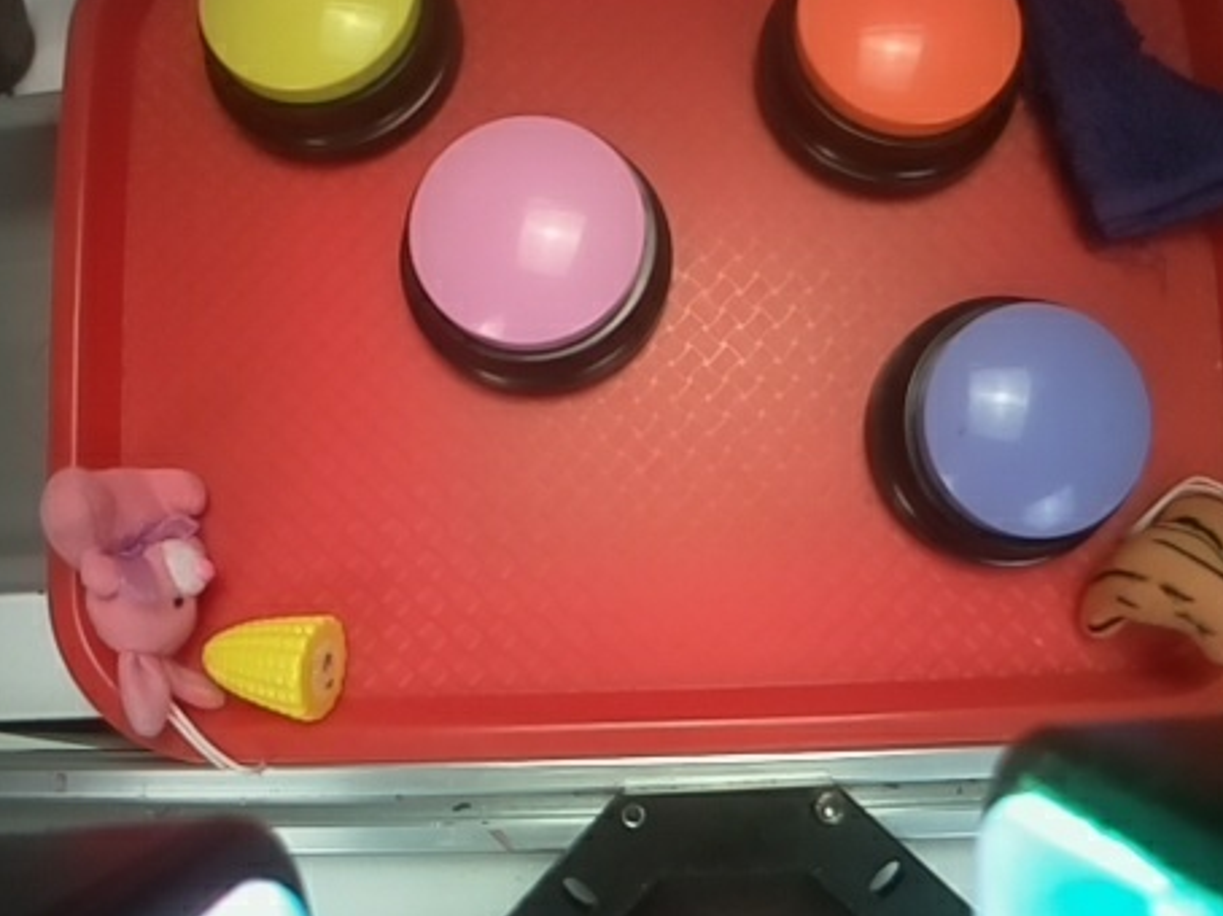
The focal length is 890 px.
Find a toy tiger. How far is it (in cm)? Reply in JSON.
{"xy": [1178, 575], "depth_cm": 26.6}
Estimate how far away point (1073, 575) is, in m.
0.301
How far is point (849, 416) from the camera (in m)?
0.302
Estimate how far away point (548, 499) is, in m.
0.299
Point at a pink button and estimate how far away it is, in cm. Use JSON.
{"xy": [532, 238], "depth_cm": 26.4}
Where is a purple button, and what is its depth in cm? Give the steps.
Position in the image: (1025, 418)
Opposite edges: (938, 336), (1113, 511)
Span in the image = √((1113 - 938)² + (511 - 336)²) = 247 px
Actual span ≈ 7.5 cm
Depth = focal length × actual span / span in the image = 890 × 7.5 / 247 = 27.0 cm
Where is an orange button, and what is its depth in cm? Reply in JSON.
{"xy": [909, 30], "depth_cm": 26.6}
